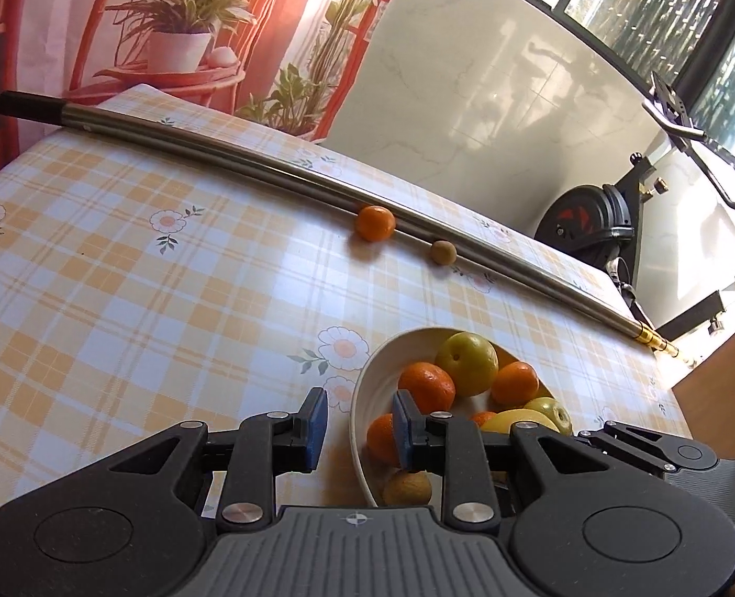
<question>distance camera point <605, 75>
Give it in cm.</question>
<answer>About 115.7 centimetres.</answer>
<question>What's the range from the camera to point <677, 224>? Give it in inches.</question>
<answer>43.3 inches or so.</answer>
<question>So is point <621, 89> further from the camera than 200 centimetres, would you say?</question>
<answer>No</answer>
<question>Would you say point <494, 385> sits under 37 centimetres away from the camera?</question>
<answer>Yes</answer>
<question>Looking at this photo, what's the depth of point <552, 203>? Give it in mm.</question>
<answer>1453 millimetres or so.</answer>
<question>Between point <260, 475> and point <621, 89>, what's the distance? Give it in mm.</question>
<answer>Close to 1773 millimetres.</answer>
